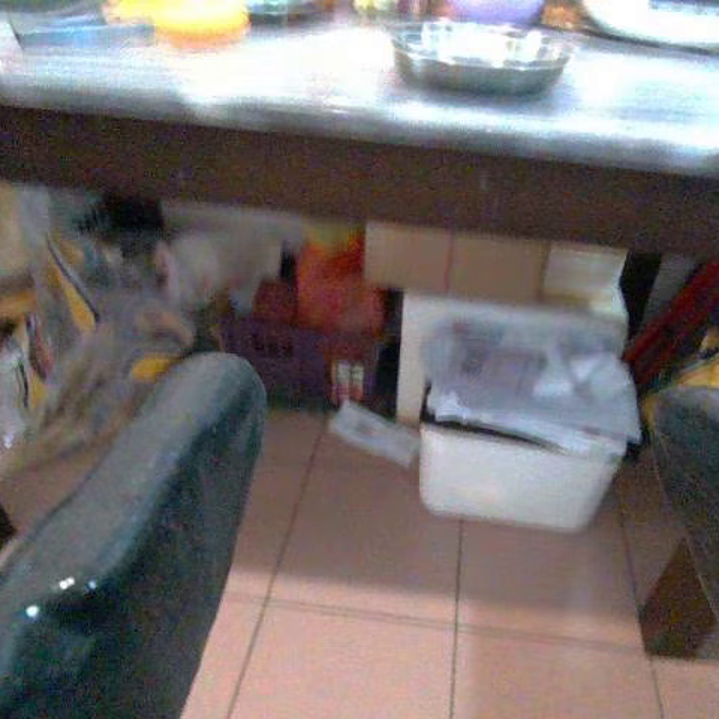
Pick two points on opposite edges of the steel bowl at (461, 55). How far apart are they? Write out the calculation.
Real size ≈ 13.7 cm
Edges: (394, 50), (565, 65)
Size in pixels = sqrt((565 - 394)^2 + (65 - 50)^2) = 172 px
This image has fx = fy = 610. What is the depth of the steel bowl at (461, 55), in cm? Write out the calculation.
Distance from the camera = focal length * real size / size in pixels = 610 * 13.7 / 172 = 48.6 cm
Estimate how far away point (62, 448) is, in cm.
105.1
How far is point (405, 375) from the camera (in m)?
1.117
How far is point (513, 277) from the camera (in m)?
1.020
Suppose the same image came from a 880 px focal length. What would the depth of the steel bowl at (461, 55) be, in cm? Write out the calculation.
Distance from the camera = focal length * real size / size in pixels = 880 * 13.7 / 172 = 70.1 cm
